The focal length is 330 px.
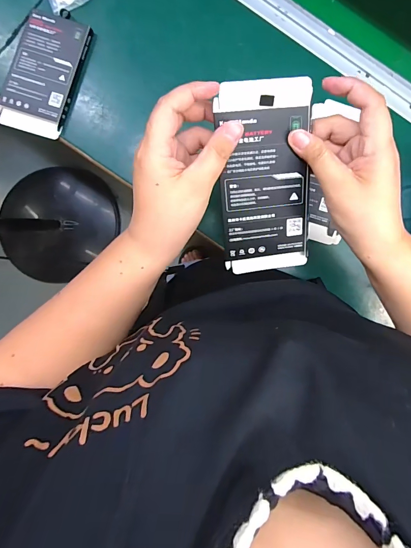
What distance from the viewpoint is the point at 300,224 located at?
0.963 feet

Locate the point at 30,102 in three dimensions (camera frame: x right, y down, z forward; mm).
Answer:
(-217, -220, 408)

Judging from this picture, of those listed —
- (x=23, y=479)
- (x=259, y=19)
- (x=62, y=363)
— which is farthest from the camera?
(x=259, y=19)

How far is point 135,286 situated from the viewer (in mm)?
270

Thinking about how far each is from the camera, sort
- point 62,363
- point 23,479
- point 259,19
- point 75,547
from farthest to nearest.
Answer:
point 259,19
point 62,363
point 23,479
point 75,547

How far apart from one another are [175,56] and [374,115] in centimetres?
31.3

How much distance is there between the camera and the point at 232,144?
24.0 centimetres

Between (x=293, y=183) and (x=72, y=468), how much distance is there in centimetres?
23.1

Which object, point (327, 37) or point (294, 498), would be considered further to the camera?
point (327, 37)

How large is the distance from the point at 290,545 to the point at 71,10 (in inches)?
21.44

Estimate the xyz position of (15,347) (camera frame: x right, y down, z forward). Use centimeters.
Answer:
(-13.9, 4.8, 27.9)

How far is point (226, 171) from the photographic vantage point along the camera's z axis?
263 millimetres

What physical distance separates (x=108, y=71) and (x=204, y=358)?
1.306 ft

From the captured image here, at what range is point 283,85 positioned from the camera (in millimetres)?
236

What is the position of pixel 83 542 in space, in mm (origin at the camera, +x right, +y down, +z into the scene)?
(-42, 92, 145)

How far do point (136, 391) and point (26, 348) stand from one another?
124 millimetres

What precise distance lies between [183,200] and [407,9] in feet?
1.52

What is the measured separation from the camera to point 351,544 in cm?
15.1

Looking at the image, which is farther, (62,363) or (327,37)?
(327,37)

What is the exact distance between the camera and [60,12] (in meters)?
0.39

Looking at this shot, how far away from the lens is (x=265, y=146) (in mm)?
254

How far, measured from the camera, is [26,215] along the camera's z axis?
4.249 feet
